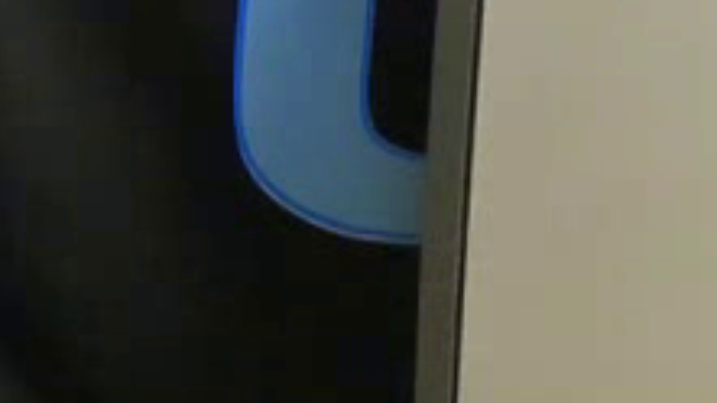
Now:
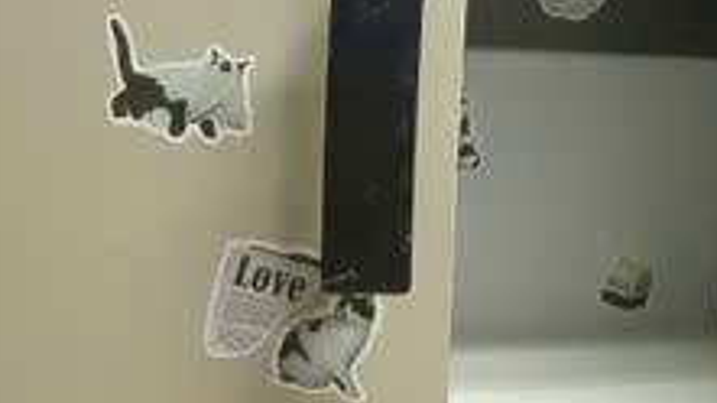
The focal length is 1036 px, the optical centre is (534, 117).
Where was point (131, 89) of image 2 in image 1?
out of view
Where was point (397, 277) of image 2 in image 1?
out of view
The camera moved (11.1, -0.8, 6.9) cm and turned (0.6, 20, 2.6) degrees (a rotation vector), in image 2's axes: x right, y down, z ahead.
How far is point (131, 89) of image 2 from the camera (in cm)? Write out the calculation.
Same point in image 1: out of view, so can't triangulate
Depth ≈ 34.2 cm
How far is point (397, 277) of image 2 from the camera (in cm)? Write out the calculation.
Same point in image 1: out of view, so can't triangulate
Depth ≈ 33.8 cm
